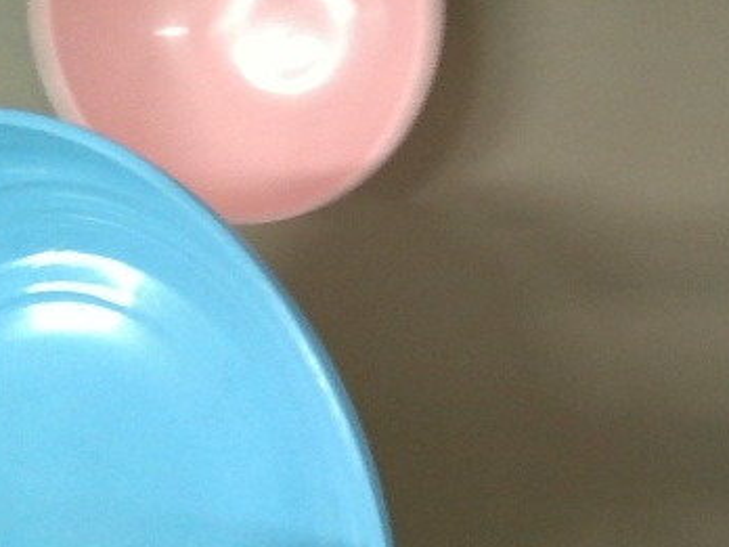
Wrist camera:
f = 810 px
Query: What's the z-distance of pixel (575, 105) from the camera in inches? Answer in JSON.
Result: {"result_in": 11.7}
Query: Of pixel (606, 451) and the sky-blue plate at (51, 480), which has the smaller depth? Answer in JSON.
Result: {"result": "sky-blue plate at (51, 480)"}
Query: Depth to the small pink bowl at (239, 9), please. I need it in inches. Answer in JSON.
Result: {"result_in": 12.2}
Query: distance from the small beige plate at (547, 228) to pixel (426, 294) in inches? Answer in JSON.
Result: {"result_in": null}
